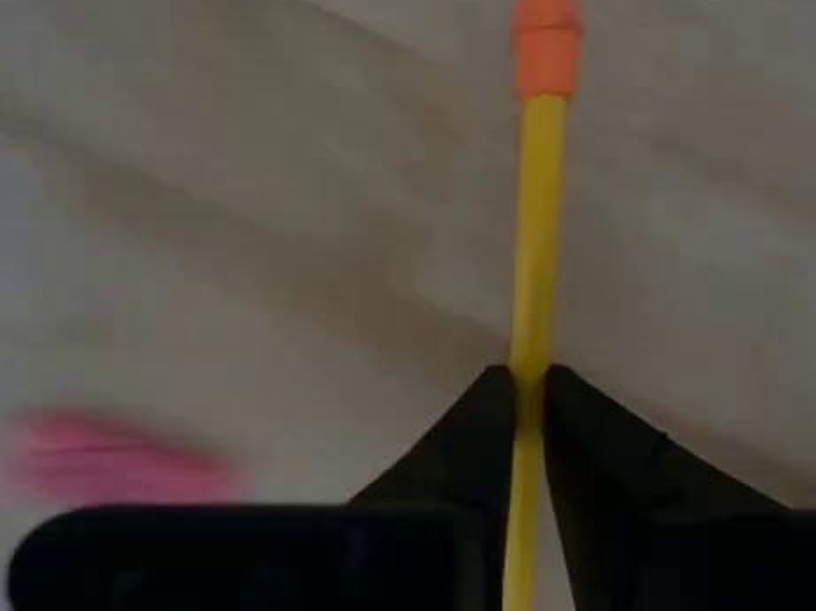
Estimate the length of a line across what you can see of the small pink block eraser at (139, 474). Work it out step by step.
Actual size ≈ 5.8 cm
Endpoints: (8, 444), (232, 496)
Size in pixels = √((232 - 8)² + (496 - 444)²) = 230 px
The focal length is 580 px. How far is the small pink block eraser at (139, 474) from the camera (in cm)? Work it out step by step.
Distance = focal length · actual size / size in pixels = 580 · 5.8 / 230 = 14.6 cm
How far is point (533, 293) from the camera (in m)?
0.103
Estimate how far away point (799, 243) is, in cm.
11.9
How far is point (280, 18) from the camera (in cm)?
11.8
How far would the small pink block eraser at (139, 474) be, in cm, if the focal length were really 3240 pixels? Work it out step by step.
Distance = focal length · actual size / size in pixels = 3240 · 5.8 / 230 = 81.7 cm
